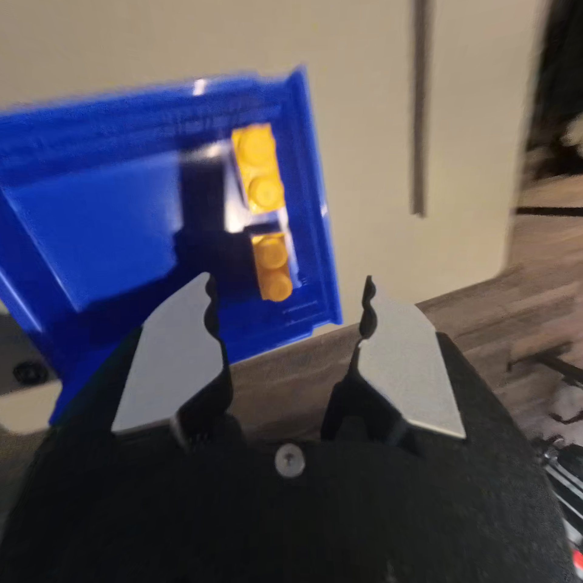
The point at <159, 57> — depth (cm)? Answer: Somewhere near 22.7 centimeters.
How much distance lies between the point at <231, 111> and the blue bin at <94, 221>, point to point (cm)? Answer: Around 18.2 centimeters, point to point.
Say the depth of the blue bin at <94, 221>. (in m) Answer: I'd say 0.256 meters.
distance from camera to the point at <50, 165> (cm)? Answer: About 21.0 centimeters.
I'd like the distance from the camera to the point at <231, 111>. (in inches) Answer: It's roughly 7.8 inches from the lens.
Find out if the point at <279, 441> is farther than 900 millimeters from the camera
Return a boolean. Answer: True
